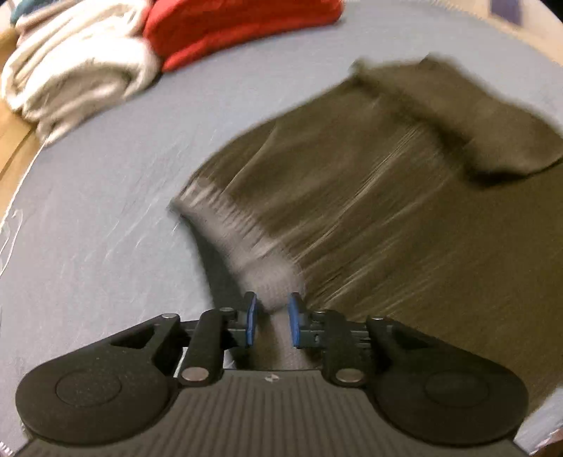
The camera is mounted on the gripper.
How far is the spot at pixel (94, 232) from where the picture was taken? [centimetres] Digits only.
32.2
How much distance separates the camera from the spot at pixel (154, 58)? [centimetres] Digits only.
57.0
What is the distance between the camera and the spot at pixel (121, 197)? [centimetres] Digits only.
34.5
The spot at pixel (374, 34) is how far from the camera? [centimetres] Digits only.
51.1
